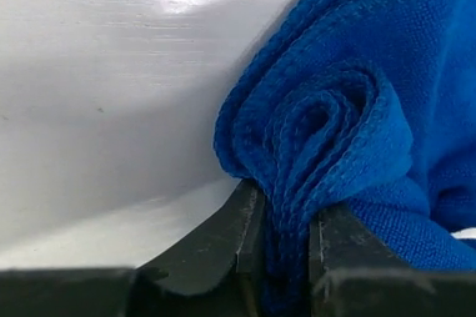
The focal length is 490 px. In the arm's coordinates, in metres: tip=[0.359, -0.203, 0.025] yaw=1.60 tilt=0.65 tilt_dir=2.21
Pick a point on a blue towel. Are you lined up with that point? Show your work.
Blue towel: at (456, 46)
Where the gripper would land, going straight down: (267, 156)
Gap right in the picture ≈ 0.060 m
Gap up in the picture ≈ 0.032 m
Picture right, in the arm's axes = (cos(yaw), sin(yaw)) = (cos(1.60), sin(1.60)) = (-0.029, 1.000)
Picture up, in the arm's axes = (-sin(yaw), cos(yaw)) = (-1.000, -0.029)
Move = gap right · picture right + gap up · picture up = 0.060 · (-0.029, 1.000) + 0.032 · (-1.000, -0.029) = (-0.034, 0.059) m
Target = tip + move = (0.359, -0.203) + (-0.034, 0.059) = (0.325, -0.144) m
Length of the move = √((-0.034)² + 0.059²) = 0.068 m
Lined up (within 0.02 m)? 0.068 ≥ 0.02, so no
